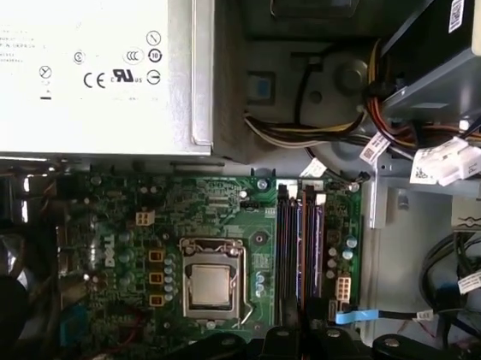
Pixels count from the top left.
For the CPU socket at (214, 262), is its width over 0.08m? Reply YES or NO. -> NO.
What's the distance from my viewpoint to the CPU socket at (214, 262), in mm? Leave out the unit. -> 269
